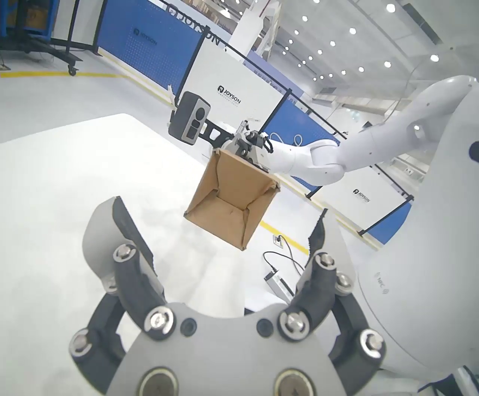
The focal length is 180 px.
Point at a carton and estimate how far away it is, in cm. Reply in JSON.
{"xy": [232, 203], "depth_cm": 21.0}
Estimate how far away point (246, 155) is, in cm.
24.9
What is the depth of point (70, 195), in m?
0.332
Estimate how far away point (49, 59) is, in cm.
177.1
